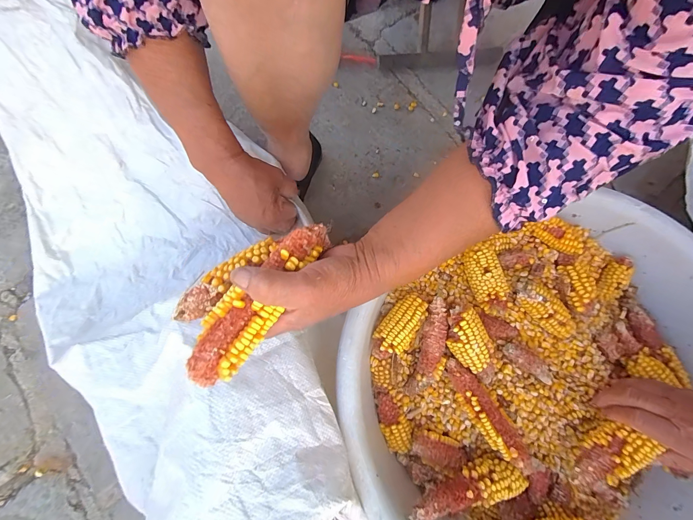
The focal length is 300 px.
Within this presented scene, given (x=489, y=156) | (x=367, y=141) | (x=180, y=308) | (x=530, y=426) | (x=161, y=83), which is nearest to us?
(x=489, y=156)

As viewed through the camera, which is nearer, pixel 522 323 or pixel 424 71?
pixel 522 323

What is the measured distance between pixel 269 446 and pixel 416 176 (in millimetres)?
472

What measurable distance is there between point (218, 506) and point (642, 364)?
0.475 m

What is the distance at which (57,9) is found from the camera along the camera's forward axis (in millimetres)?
353

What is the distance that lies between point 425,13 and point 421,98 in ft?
0.453

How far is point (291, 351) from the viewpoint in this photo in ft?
1.037

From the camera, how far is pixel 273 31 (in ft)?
0.715

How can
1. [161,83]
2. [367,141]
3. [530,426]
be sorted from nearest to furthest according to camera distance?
[161,83] → [530,426] → [367,141]

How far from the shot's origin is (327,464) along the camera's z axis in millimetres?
281

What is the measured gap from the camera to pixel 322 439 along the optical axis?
0.294m

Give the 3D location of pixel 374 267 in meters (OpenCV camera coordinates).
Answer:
(0.022, 0.006, 0.240)

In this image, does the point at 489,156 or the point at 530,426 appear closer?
the point at 489,156

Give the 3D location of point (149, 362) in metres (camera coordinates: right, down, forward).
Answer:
(-0.204, 0.106, 0.315)

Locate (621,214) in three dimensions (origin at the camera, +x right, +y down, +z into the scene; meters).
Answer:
(0.352, -0.058, 0.389)

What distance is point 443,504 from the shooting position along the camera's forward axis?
1.049 ft

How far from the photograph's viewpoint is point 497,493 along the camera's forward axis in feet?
1.117

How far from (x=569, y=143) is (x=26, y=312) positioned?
74.7 centimetres

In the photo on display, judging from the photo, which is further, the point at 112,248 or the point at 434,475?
the point at 112,248

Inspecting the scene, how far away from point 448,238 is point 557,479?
376 millimetres

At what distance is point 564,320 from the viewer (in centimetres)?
37.5

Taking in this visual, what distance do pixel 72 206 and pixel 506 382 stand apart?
2.085 feet

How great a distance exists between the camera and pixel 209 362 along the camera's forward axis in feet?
0.720
